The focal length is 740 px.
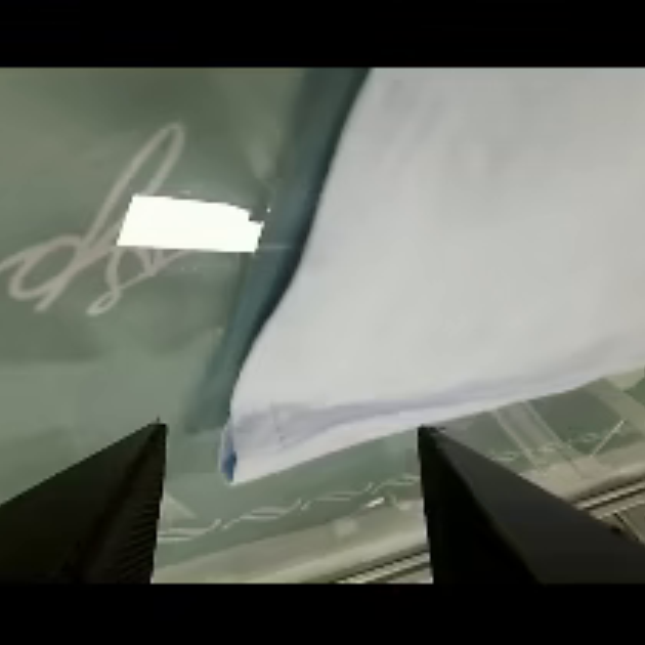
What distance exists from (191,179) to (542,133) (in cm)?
10.0

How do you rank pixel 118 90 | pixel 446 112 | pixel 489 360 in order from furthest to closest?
pixel 489 360 → pixel 446 112 → pixel 118 90

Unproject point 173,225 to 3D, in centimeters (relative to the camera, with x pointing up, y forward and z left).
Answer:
(2.1, 15.7, 3.2)

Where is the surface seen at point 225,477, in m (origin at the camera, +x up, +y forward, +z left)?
(-0.050, 0.238, 0.031)

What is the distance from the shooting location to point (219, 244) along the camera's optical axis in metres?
0.167

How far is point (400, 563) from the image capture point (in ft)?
1.250

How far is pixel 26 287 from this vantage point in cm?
14.9

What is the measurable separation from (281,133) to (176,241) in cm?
3.2

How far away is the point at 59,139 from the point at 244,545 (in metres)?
0.191

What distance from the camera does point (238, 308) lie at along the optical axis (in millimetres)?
185

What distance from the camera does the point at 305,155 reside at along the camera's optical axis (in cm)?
16.2

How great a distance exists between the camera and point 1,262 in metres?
0.142

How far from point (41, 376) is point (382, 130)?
9.6cm

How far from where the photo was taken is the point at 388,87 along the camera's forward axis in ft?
0.529

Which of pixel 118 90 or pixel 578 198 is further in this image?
pixel 578 198

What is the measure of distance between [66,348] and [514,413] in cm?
21.4

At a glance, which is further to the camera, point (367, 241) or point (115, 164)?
point (367, 241)

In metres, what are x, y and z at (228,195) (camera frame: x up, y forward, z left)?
(0.027, 0.159, 0.020)

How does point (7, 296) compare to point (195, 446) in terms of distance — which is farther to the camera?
point (195, 446)

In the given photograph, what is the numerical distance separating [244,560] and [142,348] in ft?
0.465

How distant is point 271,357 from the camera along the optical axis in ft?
0.677

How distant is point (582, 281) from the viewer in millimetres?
269

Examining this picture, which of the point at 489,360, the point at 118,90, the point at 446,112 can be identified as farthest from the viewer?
the point at 489,360
